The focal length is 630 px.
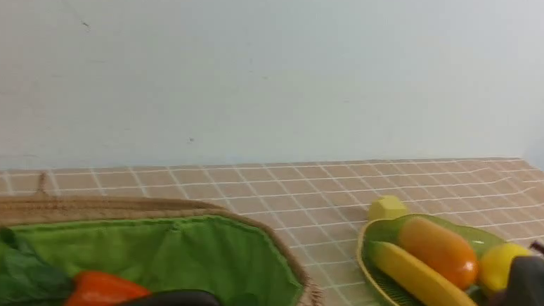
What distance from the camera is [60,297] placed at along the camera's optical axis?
0.485 metres

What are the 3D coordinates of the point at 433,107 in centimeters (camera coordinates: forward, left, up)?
(104.7, -27.0, 7.6)

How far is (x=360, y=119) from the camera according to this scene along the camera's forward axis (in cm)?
98.5

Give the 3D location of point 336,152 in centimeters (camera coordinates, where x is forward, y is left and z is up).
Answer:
(99.7, -10.2, 0.1)

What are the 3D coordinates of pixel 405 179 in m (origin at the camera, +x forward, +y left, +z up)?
(1.000, -0.213, -0.042)

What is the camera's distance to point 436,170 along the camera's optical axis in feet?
3.461

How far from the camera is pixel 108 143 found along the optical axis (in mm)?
812

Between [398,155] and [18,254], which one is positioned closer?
[18,254]

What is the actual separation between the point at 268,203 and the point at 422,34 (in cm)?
36.1

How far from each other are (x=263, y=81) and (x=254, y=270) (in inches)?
15.76

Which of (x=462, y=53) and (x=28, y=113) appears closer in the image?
(x=28, y=113)

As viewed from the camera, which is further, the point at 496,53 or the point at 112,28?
the point at 496,53

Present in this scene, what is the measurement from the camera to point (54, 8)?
697 millimetres

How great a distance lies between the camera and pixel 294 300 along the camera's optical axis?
451 mm

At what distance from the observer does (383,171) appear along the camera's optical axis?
39.56 inches

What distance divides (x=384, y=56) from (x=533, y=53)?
0.322 meters

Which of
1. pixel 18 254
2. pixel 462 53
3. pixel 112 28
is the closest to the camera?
pixel 18 254

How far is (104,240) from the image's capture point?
502 mm

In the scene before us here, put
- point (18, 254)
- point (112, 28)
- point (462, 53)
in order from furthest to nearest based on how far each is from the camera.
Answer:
1. point (462, 53)
2. point (112, 28)
3. point (18, 254)

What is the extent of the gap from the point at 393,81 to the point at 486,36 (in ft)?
0.600

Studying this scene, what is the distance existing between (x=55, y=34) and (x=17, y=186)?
17.5cm

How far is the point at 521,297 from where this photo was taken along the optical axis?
10.4 cm

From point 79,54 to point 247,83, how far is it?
22.2 centimetres
